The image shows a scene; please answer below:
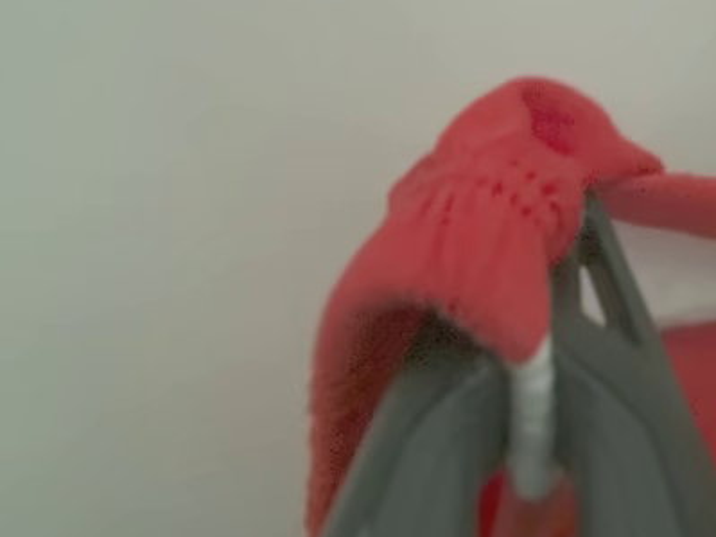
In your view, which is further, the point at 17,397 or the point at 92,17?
the point at 17,397

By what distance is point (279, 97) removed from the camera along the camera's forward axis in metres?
0.294

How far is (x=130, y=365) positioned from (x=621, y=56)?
0.228m

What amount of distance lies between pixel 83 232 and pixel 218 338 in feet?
0.206

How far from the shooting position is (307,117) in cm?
30.2

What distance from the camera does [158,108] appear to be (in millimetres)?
278

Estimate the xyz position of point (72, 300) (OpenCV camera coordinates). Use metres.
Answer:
(-0.087, 0.009, 0.292)

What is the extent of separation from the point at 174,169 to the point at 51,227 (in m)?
0.040

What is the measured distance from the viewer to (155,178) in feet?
0.942

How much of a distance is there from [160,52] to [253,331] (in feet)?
0.348

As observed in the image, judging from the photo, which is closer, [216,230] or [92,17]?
[92,17]

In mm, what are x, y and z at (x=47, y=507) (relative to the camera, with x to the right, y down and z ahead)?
(-101, 79, 319)

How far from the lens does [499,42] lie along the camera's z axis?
324mm

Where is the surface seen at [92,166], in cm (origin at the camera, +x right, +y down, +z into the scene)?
(-7.8, -3.2, 27.7)

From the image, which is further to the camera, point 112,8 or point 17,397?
point 17,397

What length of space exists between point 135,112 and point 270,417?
0.427 feet

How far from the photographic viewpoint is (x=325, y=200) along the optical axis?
1.045 feet

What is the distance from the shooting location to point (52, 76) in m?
0.262

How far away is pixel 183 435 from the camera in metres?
0.332

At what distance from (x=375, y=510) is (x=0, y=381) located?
25.0cm

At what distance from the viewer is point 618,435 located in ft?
0.231
